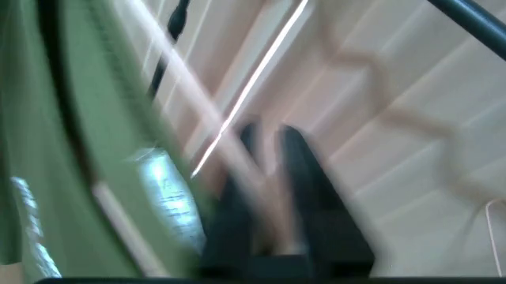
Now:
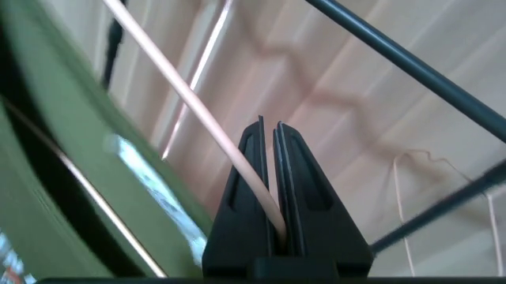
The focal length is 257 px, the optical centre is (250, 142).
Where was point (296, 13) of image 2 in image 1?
[389, 18]
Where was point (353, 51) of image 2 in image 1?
[451, 68]
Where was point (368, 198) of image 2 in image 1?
[434, 238]
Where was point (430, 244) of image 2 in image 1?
out of view
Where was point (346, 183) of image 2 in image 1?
[411, 217]
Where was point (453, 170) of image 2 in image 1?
out of view
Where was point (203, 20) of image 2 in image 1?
[271, 17]
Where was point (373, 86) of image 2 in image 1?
[473, 114]
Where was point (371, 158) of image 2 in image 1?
[450, 195]
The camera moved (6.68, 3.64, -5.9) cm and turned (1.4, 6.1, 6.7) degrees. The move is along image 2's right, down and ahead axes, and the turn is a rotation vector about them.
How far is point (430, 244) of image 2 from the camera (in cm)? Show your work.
Same point in image 1: out of view, so can't triangulate
Depth ≈ 65.2 cm
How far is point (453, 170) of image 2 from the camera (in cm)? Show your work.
Same point in image 1: out of view, so can't triangulate
Depth ≈ 53.6 cm
